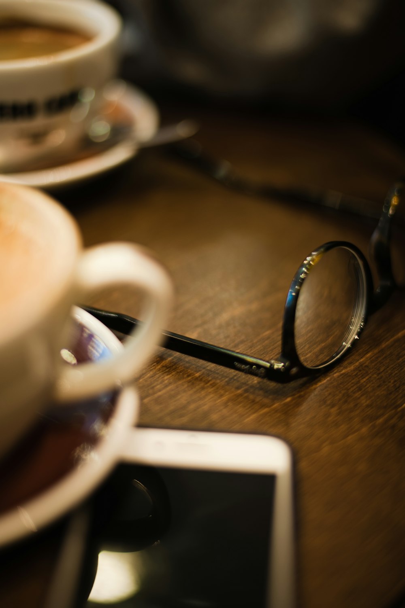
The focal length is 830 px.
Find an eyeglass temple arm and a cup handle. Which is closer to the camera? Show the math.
Eyeglass temple arm: pixel (268, 189), depth ≈ 39.4 cm
Cup handle: pixel (143, 336), depth ≈ 23.2 cm
Compare the depths: 23.2 < 39.4
Answer: cup handle
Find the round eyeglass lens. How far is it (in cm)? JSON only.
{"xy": [329, 307], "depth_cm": 29.6}
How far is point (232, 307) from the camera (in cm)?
32.0
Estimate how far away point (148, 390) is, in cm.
28.0
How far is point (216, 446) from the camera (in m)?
0.25
